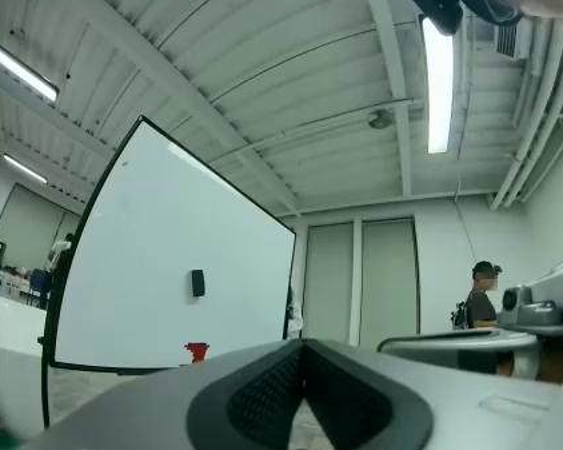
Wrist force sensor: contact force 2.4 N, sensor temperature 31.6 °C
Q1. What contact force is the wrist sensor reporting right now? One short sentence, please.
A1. The wrist sensor reports a contact force of 2.4 N.

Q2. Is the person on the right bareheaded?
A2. No, they're wearing a cap.

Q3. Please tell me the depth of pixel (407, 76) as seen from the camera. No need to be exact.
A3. Roughly 1.14 m.

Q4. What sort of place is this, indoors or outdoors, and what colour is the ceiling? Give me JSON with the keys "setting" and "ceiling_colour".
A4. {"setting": "indoors", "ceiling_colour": "white"}

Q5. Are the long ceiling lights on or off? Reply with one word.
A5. On

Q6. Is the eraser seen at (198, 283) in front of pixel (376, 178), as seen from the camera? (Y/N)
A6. Y

